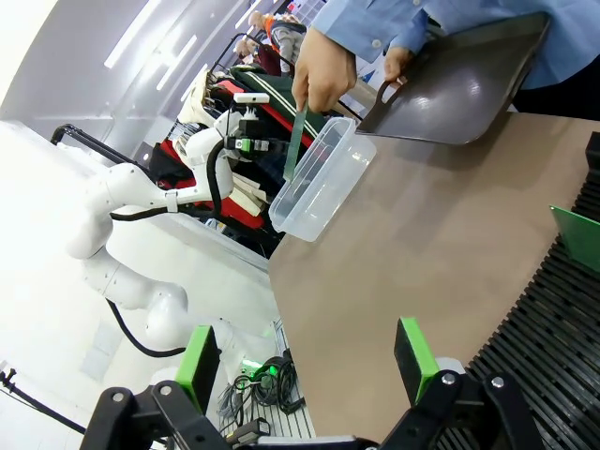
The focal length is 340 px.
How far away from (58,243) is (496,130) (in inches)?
87.74

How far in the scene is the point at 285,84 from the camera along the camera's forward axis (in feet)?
5.964

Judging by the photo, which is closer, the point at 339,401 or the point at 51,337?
the point at 339,401

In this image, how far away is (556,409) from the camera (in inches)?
7.79

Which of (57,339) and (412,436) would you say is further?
(57,339)

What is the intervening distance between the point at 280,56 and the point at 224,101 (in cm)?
139.3

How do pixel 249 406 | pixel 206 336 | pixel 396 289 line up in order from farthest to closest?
pixel 249 406, pixel 396 289, pixel 206 336

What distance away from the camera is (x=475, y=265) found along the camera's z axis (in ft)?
1.269

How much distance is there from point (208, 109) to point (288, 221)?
1.316m

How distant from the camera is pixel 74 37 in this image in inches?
69.82

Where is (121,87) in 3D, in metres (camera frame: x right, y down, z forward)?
(-2.117, -1.710, 3.361)

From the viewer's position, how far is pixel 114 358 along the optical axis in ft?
6.651

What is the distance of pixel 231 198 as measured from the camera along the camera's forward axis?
6.699ft

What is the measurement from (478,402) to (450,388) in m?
0.011

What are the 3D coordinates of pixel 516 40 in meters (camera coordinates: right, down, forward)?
(0.357, -0.318, 0.416)

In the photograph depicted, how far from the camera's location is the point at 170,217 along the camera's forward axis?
80.91 inches

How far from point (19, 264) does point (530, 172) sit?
2579 millimetres

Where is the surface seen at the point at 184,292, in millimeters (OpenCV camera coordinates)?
(-358, 186, 990)

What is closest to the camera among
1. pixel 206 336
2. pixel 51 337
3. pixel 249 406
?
pixel 206 336

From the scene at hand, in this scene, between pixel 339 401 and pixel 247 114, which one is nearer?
pixel 339 401

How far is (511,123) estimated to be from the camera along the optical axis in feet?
1.447

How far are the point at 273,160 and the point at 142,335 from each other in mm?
1372

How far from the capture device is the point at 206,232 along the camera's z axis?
219.8cm
